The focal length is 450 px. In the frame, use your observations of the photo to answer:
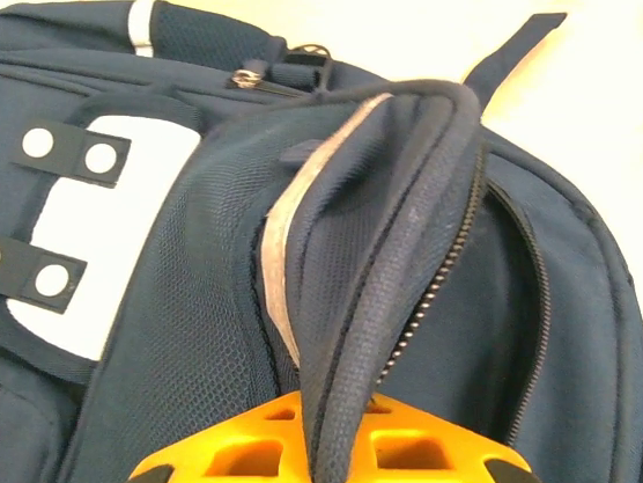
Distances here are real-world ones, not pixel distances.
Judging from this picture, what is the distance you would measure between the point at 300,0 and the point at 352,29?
45mm

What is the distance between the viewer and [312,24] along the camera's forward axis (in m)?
0.323

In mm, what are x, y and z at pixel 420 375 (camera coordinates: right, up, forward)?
(40, -55, 184)

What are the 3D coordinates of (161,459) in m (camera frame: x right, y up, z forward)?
(-0.023, -0.032, 0.065)

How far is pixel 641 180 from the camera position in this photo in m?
0.285

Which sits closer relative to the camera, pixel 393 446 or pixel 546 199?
pixel 393 446

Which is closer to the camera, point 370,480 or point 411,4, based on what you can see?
point 370,480

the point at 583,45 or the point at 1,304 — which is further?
the point at 583,45

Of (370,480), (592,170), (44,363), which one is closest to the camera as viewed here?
(370,480)

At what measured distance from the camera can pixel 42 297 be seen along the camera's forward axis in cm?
18.1

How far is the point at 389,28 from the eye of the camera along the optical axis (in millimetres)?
321

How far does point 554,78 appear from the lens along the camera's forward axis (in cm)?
30.7

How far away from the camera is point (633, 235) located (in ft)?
0.900

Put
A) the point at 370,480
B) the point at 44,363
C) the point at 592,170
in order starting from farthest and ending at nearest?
the point at 592,170 → the point at 44,363 → the point at 370,480

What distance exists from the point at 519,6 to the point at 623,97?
97mm

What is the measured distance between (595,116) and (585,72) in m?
0.034

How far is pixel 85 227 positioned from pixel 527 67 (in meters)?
0.292

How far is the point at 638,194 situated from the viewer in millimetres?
282

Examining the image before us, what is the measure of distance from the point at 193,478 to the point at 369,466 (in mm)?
24

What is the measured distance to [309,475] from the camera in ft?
0.198

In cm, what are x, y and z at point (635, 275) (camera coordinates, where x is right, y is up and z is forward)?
(18.6, -2.0, 26.7)

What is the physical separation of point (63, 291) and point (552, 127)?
11.65 inches

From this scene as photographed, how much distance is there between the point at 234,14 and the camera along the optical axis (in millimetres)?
325
